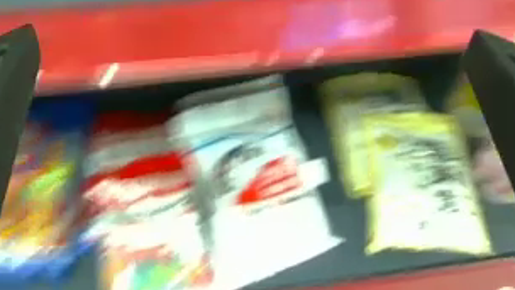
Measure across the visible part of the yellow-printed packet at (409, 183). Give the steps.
Physical size ≈ 12.4 cm
Edges: (373, 183), (471, 183)
Apparent size = 471 - 373 = 98 px
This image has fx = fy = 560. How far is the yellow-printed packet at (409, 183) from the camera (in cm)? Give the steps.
Distance = focal length * physical size / apparent size = 560 * 12.4 / 98 = 70.9 cm
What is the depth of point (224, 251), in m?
0.627
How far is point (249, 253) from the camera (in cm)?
62.5
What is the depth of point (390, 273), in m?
0.634
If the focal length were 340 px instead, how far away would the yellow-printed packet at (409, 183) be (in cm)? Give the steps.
Distance = focal length * physical size / apparent size = 340 * 12.4 / 98 = 43.0 cm
